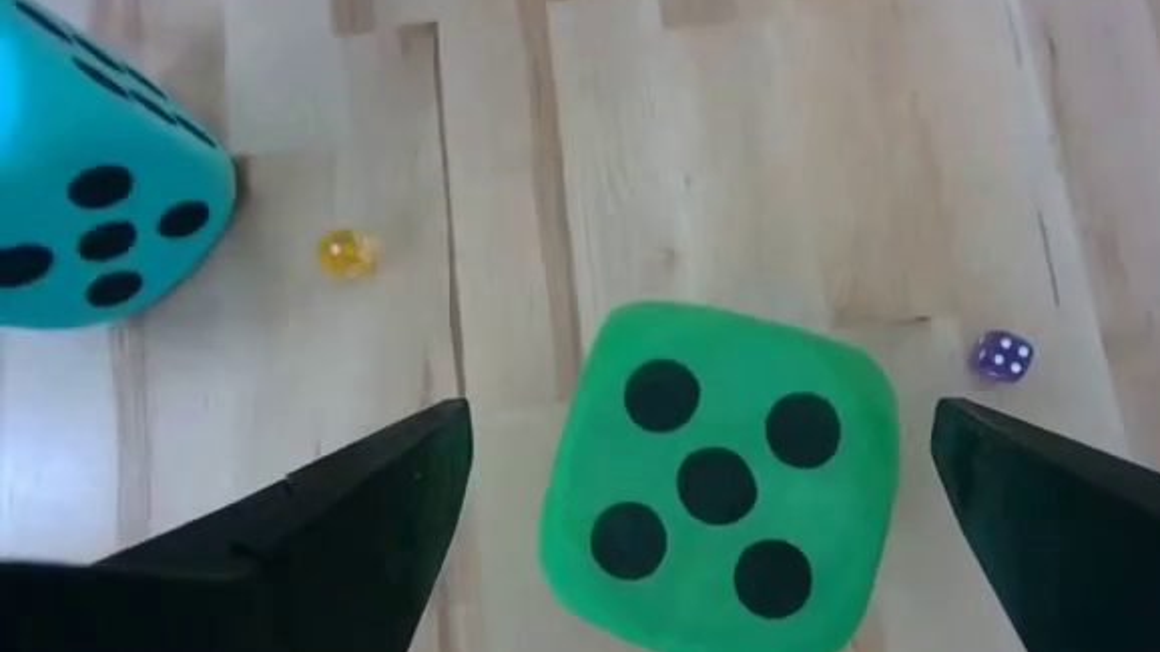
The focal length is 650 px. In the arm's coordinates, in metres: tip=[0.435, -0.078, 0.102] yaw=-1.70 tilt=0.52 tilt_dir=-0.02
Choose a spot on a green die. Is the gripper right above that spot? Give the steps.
Green die: at (715, 522)
Going straight down, the gripper lands at: (704, 421)
Offset right in the picture ≈ 0.002 m
Offset up in the picture ≈ -0.022 m
Picture right, in the arm's axes = (cos(yaw), sin(yaw)) = (cos(-1.70), sin(-1.70)) = (-0.129, -0.992)
Picture up, in the arm's axes = (-sin(yaw), cos(yaw)) = (0.992, -0.129)
Move = offset right · picture right + offset up · picture up = 0.002 · (-0.129, -0.992) + (-0.022) · (0.992, -0.129) = (-0.022, 0.001) m
New position = tip + move = (0.435, -0.078) + (-0.022, 0.001) = (0.413, -0.077) m
Distance to move = √((-0.022)² + 0.001²) = 0.022 m
Lined up (within 0.02 m)? 0.022 ≥ 0.02, so no
